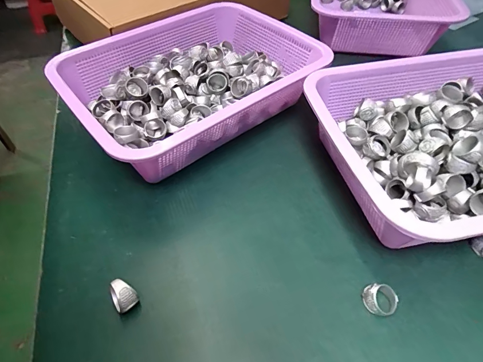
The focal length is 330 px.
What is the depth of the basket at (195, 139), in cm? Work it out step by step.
Edges: (100, 146), (299, 30)
Physical size ~ 29.8 cm
Apparent size = sqrt((299 - 100)**2 + (146 - 30)**2) = 230 px
Distance = focal length * physical size / apparent size = 330 * 29.8 / 230 = 42.8 cm
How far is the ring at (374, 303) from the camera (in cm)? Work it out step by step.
Edges: (361, 299), (398, 299)
Physical size ~ 3.1 cm
Apparent size = 398 - 361 = 37 px
Distance = focal length * physical size / apparent size = 330 * 3.1 / 37 = 27.6 cm
